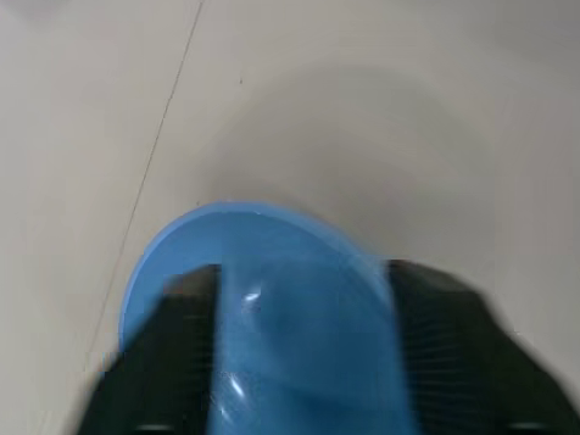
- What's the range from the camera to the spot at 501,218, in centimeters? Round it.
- 17 centimeters, roughly.
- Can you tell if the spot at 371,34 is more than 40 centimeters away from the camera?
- no
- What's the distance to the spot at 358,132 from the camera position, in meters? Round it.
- It's roughly 0.19 meters from the lens.
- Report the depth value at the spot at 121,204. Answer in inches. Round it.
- I'd estimate 11 inches.
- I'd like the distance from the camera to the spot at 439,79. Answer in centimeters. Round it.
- It's 17 centimeters away.
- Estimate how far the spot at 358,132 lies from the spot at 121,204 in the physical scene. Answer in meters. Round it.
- They're about 0.16 meters apart.
